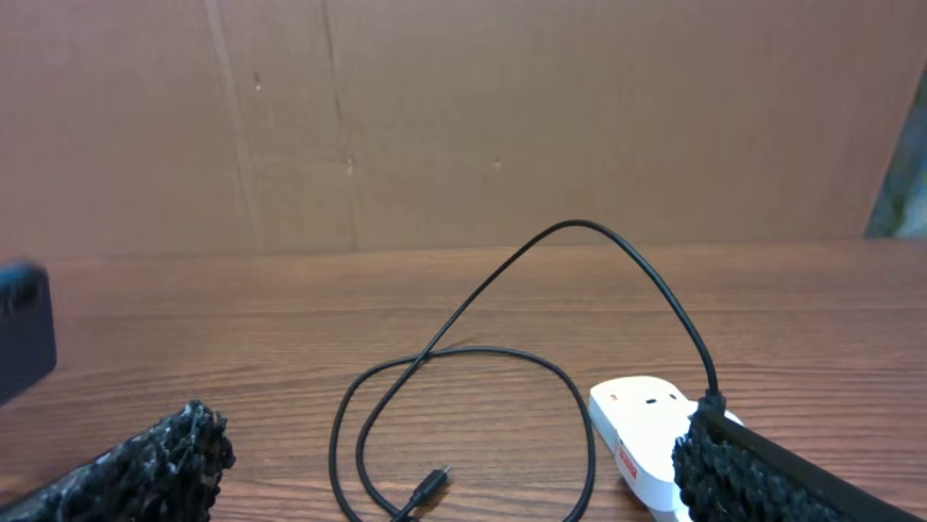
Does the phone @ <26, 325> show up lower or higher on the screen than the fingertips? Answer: Higher
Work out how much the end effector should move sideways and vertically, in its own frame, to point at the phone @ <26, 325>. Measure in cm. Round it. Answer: 21 centimetres to the left, 5 centimetres down
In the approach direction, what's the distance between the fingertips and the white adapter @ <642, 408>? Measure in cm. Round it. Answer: Around 18 centimetres
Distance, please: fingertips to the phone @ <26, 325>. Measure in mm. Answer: Around 251 millimetres
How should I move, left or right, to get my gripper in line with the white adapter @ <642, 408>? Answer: Right
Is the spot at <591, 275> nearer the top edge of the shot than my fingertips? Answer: Yes
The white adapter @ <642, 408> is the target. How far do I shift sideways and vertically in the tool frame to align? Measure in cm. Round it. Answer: 12 centimetres to the right, 15 centimetres down
